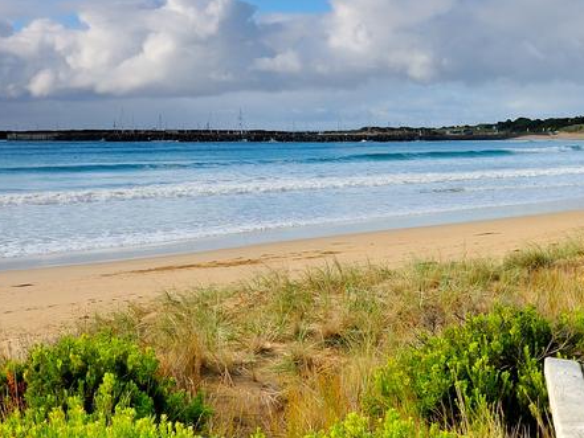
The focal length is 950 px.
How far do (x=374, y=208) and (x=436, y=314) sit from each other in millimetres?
18347

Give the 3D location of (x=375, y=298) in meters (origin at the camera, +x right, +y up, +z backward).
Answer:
(0.87, -0.83, -9.75)

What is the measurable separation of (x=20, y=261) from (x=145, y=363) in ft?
36.4

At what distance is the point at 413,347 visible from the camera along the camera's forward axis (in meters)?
7.34

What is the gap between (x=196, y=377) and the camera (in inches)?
298

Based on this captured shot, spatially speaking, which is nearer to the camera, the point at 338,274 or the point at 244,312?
the point at 244,312

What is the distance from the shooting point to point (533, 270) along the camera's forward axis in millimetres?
11331

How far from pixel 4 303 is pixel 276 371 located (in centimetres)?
550

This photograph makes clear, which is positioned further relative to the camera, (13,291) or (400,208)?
(400,208)

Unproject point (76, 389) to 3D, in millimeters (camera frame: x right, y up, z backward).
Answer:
(-1448, -1162, -6511)

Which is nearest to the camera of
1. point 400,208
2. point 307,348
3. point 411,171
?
point 307,348

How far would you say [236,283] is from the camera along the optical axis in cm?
1194

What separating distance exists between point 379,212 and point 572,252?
525 inches

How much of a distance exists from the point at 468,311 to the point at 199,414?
10.4ft

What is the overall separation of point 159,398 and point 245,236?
14130 mm

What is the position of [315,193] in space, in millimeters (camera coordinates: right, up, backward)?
(911, 879, -34264)

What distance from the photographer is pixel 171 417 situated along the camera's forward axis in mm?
6388

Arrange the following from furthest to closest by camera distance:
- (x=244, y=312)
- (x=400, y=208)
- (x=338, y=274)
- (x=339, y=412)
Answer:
(x=400, y=208) > (x=338, y=274) > (x=244, y=312) > (x=339, y=412)

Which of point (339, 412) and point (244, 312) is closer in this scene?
point (339, 412)

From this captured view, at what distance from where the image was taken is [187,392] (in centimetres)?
707

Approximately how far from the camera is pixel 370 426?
5.87 m

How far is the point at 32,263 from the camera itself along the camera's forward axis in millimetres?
16510

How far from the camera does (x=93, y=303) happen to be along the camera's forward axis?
11.6 metres
